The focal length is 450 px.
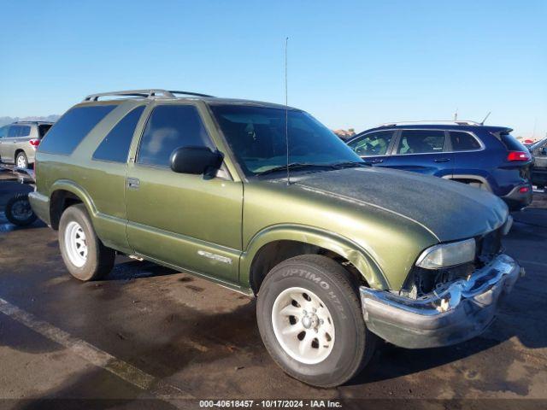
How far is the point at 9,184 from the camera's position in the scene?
1375 centimetres

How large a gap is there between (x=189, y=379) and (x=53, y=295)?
2.23m

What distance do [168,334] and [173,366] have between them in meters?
0.52

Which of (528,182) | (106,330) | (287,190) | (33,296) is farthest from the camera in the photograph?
(528,182)

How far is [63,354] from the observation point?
3.27 meters

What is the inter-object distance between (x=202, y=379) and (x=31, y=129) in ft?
52.3

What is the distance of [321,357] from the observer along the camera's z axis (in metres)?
2.85

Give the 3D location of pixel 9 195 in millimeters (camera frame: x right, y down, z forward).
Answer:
(-6651, -248, 11312)

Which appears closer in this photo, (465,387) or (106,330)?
(465,387)

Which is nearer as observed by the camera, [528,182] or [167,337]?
[167,337]

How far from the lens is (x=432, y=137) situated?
770 cm

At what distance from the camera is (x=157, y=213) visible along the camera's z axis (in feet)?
12.4

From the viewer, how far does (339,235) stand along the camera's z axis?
271cm

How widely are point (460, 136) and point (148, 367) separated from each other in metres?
6.30

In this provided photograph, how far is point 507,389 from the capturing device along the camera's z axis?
289 cm

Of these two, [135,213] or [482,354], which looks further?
[135,213]

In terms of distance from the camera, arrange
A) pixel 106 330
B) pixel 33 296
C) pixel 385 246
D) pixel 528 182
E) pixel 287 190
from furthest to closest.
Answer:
pixel 528 182, pixel 33 296, pixel 106 330, pixel 287 190, pixel 385 246

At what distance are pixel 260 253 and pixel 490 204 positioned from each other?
1.72m

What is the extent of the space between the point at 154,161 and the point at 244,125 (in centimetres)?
85

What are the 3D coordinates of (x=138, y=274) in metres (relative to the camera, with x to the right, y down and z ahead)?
(-1.56, 0.80, 5.15)

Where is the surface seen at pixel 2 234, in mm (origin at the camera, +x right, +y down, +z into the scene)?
(-4317, 471, 7156)

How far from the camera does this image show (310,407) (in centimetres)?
266

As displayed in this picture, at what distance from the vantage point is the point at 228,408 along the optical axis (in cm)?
266
